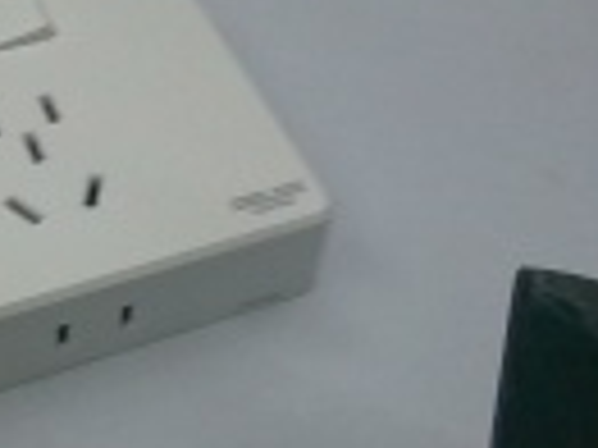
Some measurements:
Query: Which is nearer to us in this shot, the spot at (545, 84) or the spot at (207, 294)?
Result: spot at (207, 294)
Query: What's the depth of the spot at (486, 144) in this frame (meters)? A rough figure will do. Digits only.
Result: 0.25
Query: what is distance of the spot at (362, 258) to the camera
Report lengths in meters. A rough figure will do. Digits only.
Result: 0.22
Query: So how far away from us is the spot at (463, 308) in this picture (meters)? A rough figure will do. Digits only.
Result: 0.21
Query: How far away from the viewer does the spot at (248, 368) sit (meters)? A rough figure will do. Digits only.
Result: 0.20
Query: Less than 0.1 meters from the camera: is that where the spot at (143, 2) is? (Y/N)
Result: N.
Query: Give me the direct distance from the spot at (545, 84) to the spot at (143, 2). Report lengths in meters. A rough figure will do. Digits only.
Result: 0.10
